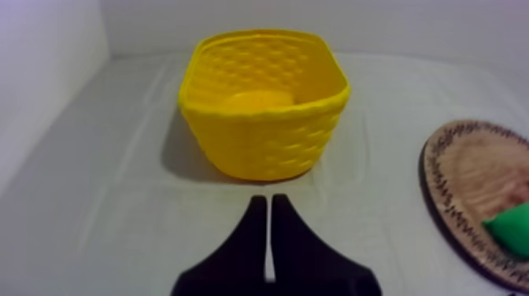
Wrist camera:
Is the yellow basket seen at <263, 64> too wide for a 10 cm grip?
A: Yes
B: No
A

Compared with the round wooden board seen at <475, 155>, is the yellow basket seen at <263, 64> further right or left in the photo?
A: left
B: right
A

Compared to the round wooden board seen at <475, 155>, which way vertically is the yellow basket seen at <263, 64> in the image, down or up?
A: down
B: up
B

